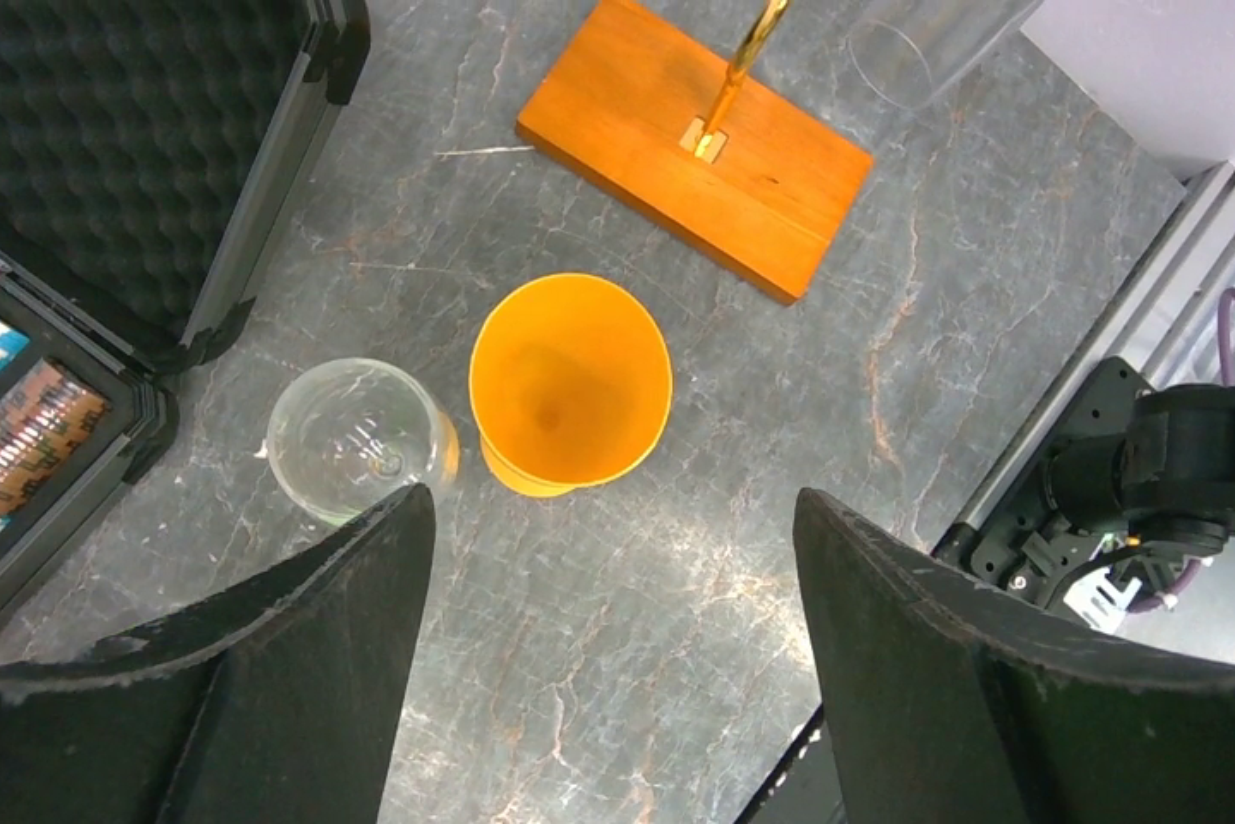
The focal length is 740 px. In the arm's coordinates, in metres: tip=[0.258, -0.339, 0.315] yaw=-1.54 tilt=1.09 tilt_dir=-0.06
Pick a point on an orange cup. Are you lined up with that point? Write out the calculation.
Orange cup: at (568, 361)
Going straight down, the gripper lands at: (538, 547)
Gap right in the picture ≈ 0.005 m
Gap up in the picture ≈ 0.079 m
Picture right, in the arm's axes = (cos(yaw), sin(yaw)) = (cos(-1.54), sin(-1.54)) = (0.031, -1.000)
Picture up, in the arm's axes = (-sin(yaw), cos(yaw)) = (1.000, 0.031)
Move = gap right × picture right + gap up × picture up = 0.005 × (0.031, -1.000) + 0.079 × (1.000, 0.031) = (0.079, -0.003) m
Target = tip + move = (0.258, -0.339) + (0.079, -0.003) = (0.337, -0.342) m
Length of the move = √(0.079² + (-0.003)²) = 0.079 m
Lined up (within 0.02 m)? 0.079 ≥ 0.02, so no
